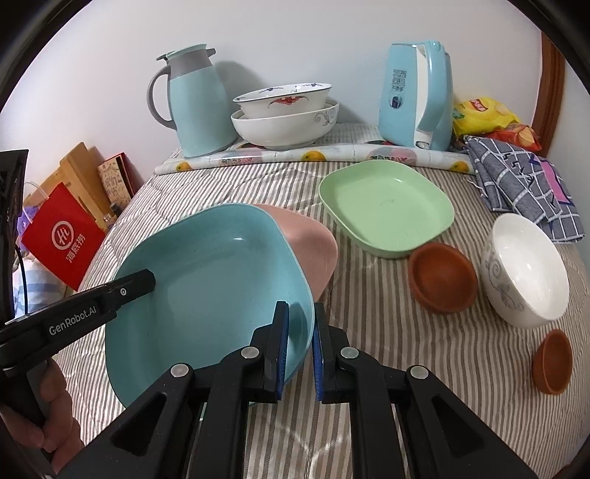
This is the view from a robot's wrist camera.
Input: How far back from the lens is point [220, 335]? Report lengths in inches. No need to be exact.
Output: 5
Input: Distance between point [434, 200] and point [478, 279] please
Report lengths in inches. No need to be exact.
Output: 4
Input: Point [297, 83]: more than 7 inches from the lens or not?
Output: yes
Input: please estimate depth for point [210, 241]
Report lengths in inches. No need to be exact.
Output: 7
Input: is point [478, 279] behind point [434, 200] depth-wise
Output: no
